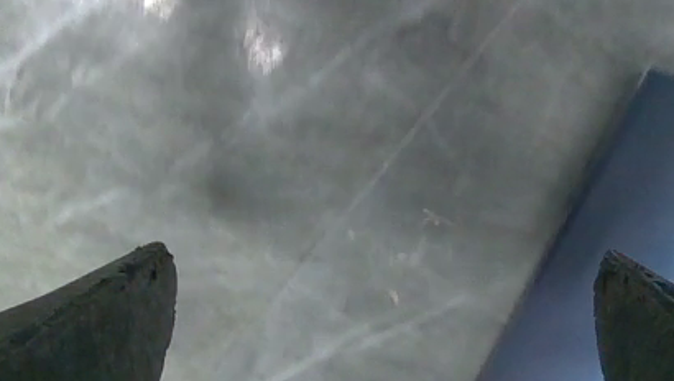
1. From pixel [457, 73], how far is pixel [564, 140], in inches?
Around 1.2in.
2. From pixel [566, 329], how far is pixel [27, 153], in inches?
Around 5.4in.
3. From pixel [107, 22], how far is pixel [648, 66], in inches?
Around 4.4in.
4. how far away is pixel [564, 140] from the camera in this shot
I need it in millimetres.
Roughly 155mm.
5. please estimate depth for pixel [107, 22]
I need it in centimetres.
Maybe 14.8cm.
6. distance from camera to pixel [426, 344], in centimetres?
Roughly 18.8cm.
